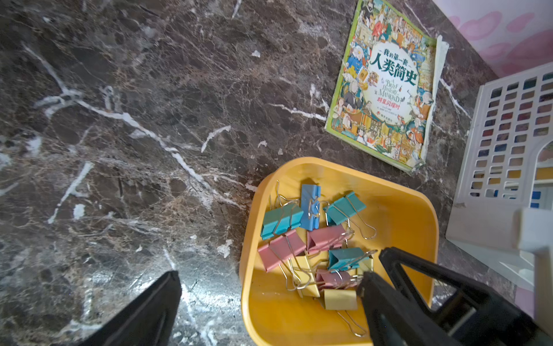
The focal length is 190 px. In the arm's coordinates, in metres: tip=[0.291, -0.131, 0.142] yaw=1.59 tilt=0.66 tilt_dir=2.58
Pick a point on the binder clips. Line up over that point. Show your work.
Binder clips: at (310, 240)
Where the gripper would land: (224, 230)
Gap right in the image ~ 0.104 m
Gap up in the image ~ -0.017 m
Image right, in the arm's axes = (cos(yaw), sin(yaw)) = (cos(1.59), sin(1.59)) = (-0.019, 1.000)
Image up, in the arm's axes = (-sin(yaw), cos(yaw)) = (-1.000, -0.019)
Move = gap right * image right + gap up * image up = 0.104 * (-0.019, 1.000) + (-0.017) * (-1.000, -0.019) = (0.015, 0.104) m
Goal = tip + move = (0.291, -0.131) + (0.015, 0.104) = (0.306, -0.027) m
Distance to move = sqrt(0.015**2 + 0.104**2) = 0.105 m
Lined up to begin with (within 0.02 m)? 0.105 >= 0.02, so no
